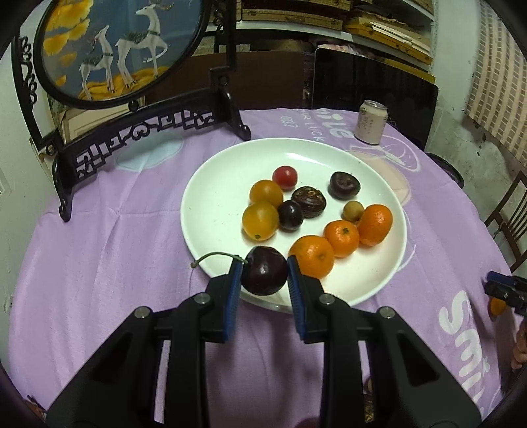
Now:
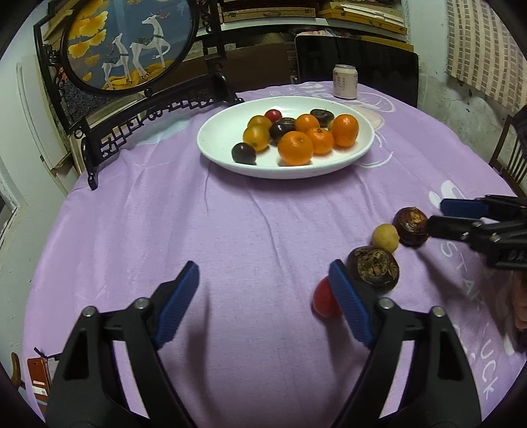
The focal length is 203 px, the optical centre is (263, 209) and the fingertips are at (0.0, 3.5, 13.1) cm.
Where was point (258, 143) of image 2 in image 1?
[262, 234]
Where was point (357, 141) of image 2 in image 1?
[386, 240]
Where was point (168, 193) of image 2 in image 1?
[145, 274]
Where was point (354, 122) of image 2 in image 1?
[389, 220]
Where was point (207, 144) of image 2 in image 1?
[194, 217]
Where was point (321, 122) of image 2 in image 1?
[344, 195]
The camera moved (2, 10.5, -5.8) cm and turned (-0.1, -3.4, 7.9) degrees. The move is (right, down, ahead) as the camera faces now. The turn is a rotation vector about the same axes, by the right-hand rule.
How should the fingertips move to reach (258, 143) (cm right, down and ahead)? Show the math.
Same point in image 1: (262, 234)
Lens distortion: small
Without the rotation = (262, 234) rotated by (0.1, 3.4, -7.9) degrees = (277, 233)
Shift in y = 233 - 143 = 90 px
Pixels from centre = 233 - 209 = 24 px
Depth = (focal length × move down - pixels from centre × move ahead) / shift = (203 × 10.5 - 24 × (-5.8)) / 90 = (2131.5 - (-139.2)) / 90 = 2270.7 / 90 = 25.2 cm
Right of the camera ≈ -0.7 cm
Down from the camera ≈ -8.5 cm
Offset = (right, down, depth) - fingertips = (-0.7, -8.5, 25.2) - (0.0, 3.5, 13.1) = (-0.7, -12.0, 12.1) cm
Would closing now pinch that exact spot? no
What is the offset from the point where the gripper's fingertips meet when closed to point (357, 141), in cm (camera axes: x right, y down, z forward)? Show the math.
Same point in image 1: (386, 240)
Lens distortion: too large to triangulate
Depth by eye ≈ 25.0 cm
Right of the camera ≈ 13.1 cm
Down from the camera ≈ -9.5 cm
Offset = (right, down, depth) - fingertips = (13.1, -9.5, 25.0) - (0.0, 3.5, 13.1) = (13.1, -13.0, 11.9) cm
Would closing now pinch that exact spot? no
